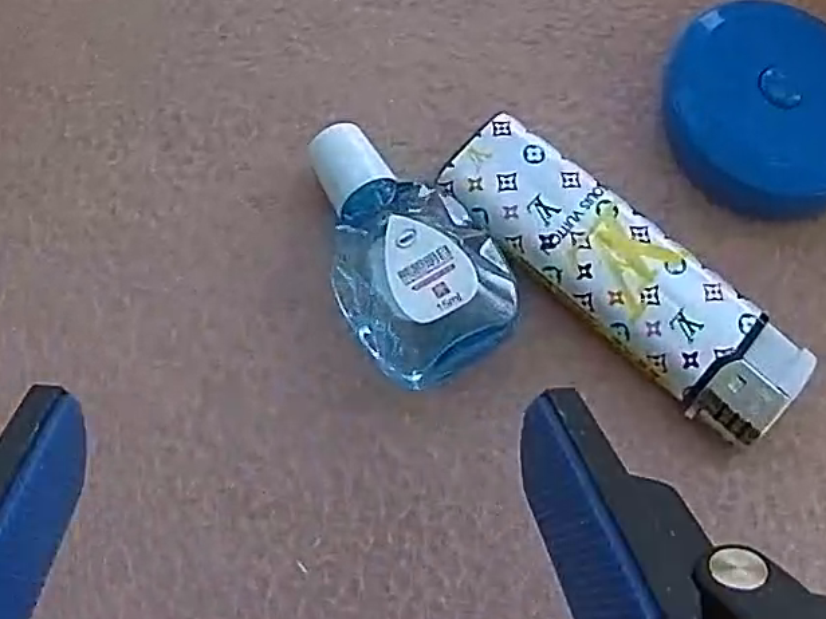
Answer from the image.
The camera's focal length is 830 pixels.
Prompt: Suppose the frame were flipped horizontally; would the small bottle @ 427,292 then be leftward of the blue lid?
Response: no

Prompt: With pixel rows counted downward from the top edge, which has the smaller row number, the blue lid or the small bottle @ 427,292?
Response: the blue lid

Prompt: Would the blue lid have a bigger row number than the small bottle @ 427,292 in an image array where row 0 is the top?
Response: no

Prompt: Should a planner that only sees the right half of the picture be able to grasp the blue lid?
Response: yes

